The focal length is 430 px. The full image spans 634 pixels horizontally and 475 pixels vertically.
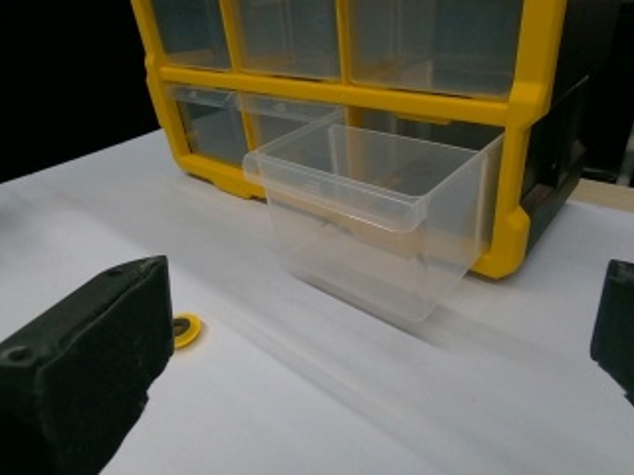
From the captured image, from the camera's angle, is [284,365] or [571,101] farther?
[571,101]

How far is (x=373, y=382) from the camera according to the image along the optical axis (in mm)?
232

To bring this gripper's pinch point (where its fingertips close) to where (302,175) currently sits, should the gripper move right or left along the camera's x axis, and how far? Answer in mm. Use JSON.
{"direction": "left", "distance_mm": 22}

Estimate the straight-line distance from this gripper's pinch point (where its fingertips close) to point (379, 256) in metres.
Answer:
0.12

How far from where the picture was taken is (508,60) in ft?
0.74

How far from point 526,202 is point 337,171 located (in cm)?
13.0

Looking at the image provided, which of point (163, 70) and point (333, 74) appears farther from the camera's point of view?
point (163, 70)

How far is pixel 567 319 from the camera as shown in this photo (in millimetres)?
250

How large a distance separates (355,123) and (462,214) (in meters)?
0.12

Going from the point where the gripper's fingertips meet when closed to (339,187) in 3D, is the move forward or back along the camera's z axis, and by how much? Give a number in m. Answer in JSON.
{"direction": "forward", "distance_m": 0.099}

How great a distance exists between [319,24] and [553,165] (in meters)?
0.19

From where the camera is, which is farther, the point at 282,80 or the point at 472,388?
the point at 282,80

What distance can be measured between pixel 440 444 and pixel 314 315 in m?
0.11

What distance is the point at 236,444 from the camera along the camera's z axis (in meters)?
0.21

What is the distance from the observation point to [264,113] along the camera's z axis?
1.183 ft

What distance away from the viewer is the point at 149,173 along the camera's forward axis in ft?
1.75

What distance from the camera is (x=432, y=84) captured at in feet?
0.85

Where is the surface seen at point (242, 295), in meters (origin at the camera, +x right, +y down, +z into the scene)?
(-0.052, 0.041, 0.308)

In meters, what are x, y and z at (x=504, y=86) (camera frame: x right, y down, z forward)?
(0.103, -0.084, 0.232)

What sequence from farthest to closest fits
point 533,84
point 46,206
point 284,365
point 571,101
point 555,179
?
point 46,206 → point 555,179 → point 571,101 → point 284,365 → point 533,84

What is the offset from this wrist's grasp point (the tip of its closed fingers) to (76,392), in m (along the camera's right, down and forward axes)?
(-0.049, 0.016, -0.049)

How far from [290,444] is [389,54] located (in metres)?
0.23

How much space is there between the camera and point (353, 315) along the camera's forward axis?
0.28 meters

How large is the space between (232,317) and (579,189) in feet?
1.13

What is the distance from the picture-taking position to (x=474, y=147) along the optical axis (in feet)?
0.89

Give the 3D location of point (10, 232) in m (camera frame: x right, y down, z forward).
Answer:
(-0.303, -0.005, 0.439)

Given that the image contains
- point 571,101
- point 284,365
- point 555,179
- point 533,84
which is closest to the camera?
point 533,84
